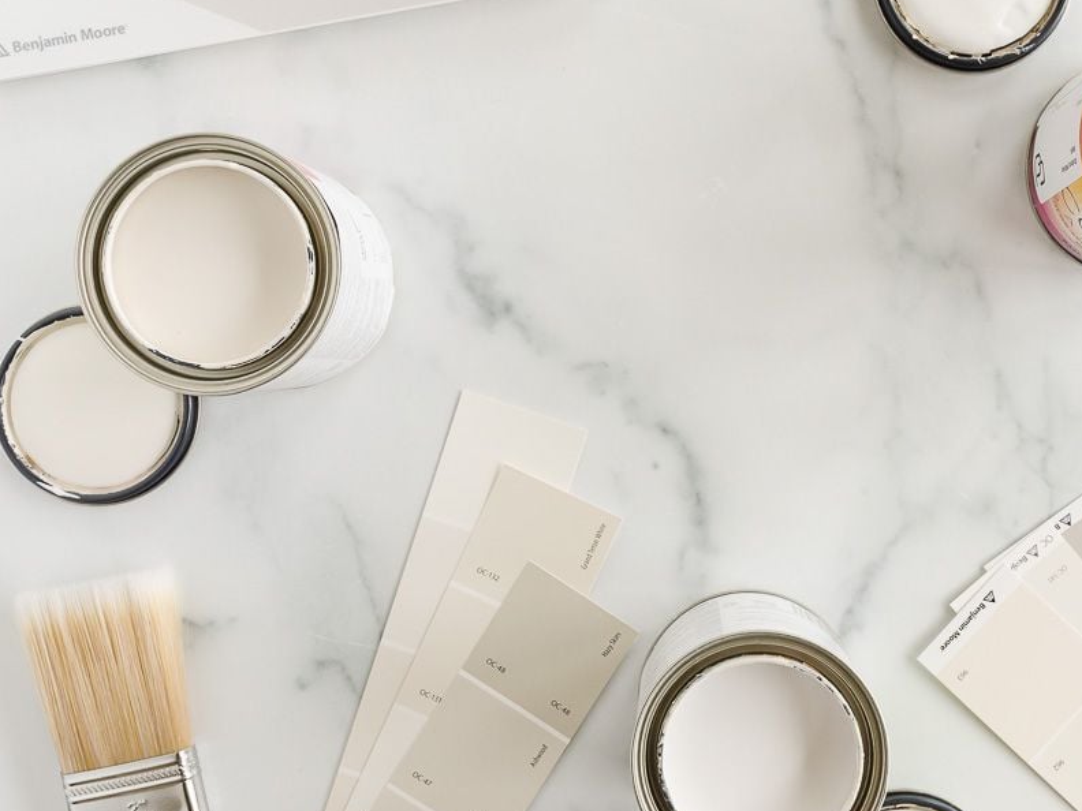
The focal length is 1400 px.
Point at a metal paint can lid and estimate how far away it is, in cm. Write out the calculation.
Position in the image: (86, 415)
Edges: (4, 357), (168, 475)
Apparent span = sqrt((168 - 4)^2 + (475 - 357)^2) = 202 px
Real span: about 7.3 cm
Distance = focal length * real span / apparent span = 1400 * 7.3 / 202 = 50.6 cm
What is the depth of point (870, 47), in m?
0.502
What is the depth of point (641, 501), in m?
0.509
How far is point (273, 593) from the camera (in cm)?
51.2
